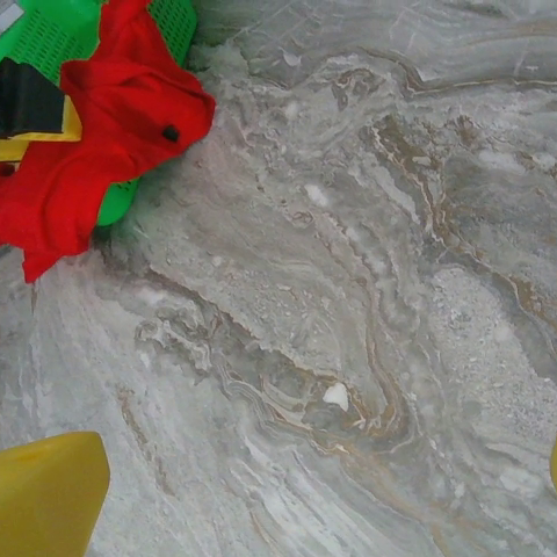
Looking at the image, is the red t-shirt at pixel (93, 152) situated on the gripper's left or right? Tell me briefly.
From what I can see, left.

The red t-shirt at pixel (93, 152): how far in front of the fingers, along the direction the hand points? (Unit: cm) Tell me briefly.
35 centimeters more.

